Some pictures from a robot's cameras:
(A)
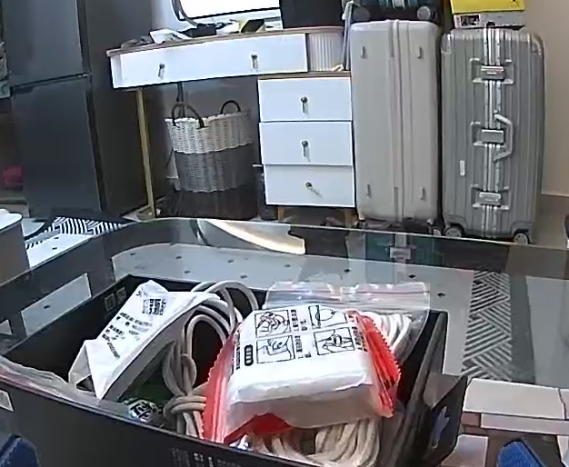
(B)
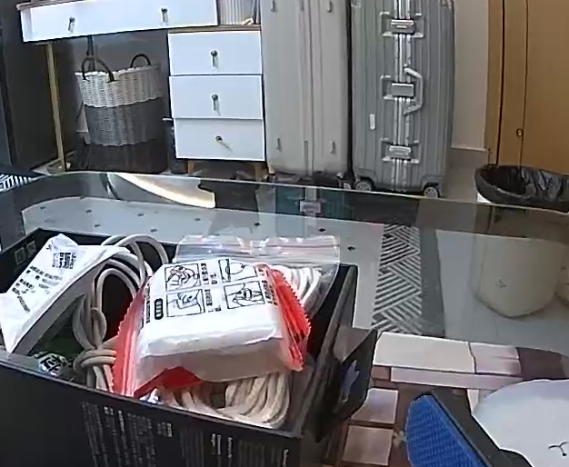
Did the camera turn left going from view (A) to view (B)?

no

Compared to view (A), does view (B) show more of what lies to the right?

yes

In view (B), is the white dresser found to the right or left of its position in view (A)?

left

